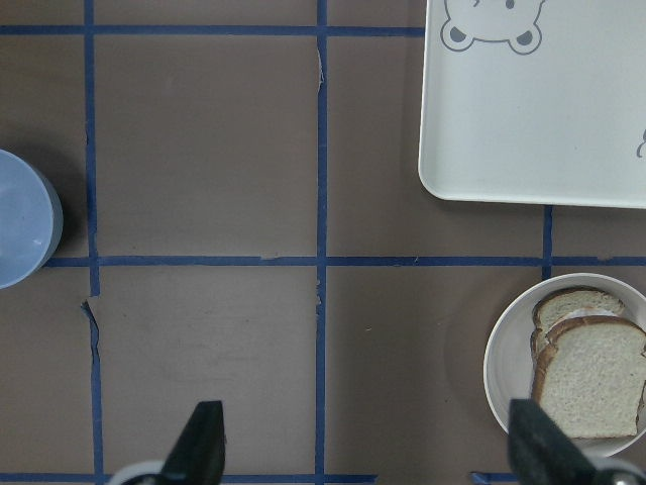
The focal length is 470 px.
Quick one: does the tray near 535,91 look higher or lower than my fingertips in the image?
higher
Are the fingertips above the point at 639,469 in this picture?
yes
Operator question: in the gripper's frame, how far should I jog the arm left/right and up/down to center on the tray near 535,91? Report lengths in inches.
8.0 inches to the right, 7.0 inches up
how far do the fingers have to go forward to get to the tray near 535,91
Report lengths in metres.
about 0.349 metres
